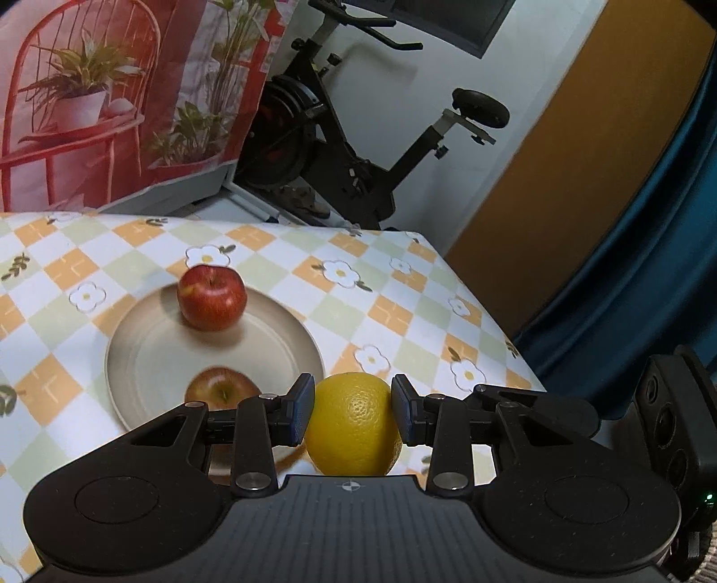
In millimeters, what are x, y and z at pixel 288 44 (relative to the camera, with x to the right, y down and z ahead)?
(-245, -1008, 1003)

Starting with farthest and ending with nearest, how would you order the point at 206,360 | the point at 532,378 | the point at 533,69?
the point at 533,69 > the point at 532,378 > the point at 206,360

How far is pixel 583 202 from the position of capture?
660mm

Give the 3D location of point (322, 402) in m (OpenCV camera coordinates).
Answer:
(-0.013, 0.046, 0.152)

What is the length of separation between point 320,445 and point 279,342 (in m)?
0.20

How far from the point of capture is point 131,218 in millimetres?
376

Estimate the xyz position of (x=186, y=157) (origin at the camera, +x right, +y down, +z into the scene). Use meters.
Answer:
(-0.545, -0.482, 0.937)

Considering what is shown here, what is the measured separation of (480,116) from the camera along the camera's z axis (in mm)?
889

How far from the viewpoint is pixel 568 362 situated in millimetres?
685

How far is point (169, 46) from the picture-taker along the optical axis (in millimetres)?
570

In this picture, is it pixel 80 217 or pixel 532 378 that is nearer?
pixel 80 217

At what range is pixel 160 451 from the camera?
0.209ft

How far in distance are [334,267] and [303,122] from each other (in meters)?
0.90

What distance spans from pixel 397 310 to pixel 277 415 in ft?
1.18

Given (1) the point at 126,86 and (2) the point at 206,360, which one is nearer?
(2) the point at 206,360

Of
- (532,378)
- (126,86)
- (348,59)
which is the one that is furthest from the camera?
(348,59)

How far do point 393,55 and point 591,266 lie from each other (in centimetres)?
111.9

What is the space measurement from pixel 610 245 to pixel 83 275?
1.04m

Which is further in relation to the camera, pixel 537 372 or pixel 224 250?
pixel 537 372

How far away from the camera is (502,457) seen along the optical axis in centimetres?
7.8

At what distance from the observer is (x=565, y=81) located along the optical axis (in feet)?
1.74

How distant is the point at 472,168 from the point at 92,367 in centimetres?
141.6

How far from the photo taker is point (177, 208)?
108.1cm
